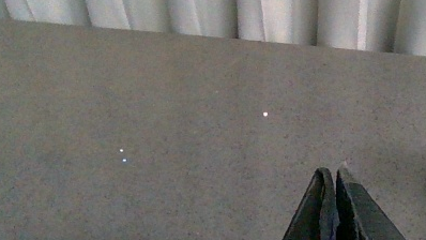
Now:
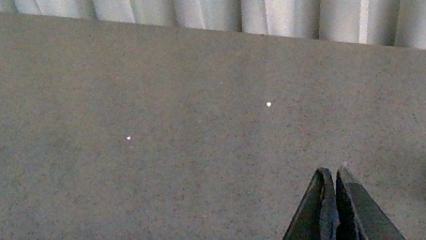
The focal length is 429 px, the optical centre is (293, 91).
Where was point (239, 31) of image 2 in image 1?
[235, 38]
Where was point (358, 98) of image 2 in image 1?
[356, 107]
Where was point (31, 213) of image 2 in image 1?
[19, 231]
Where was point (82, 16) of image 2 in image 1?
[76, 23]
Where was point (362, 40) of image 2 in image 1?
[361, 46]
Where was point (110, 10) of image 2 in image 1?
[104, 16]
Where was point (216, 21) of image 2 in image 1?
[212, 28]
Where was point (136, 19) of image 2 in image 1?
[131, 26]
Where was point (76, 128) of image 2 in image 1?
[68, 139]
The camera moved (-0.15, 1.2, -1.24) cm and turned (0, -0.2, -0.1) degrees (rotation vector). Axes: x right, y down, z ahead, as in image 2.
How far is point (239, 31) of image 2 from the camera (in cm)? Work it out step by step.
Same point in image 1: (235, 38)
Lens distortion: small
Corrected for the turn = (235, 38) rotated by (0, 0.2, 0.1) degrees = (237, 38)
Shift in y = 38 - 31 = 7 px, too small to triangulate
Depth by eye ≈ 77.1 cm
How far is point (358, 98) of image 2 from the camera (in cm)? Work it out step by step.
Same point in image 1: (356, 107)
Lens distortion: small
Corrected for the turn = (356, 107) rotated by (0, 0.2, 0.1) degrees = (358, 107)
Shift in y = 107 - 98 = 9 px, too small to triangulate
Depth by eye ≈ 58.7 cm
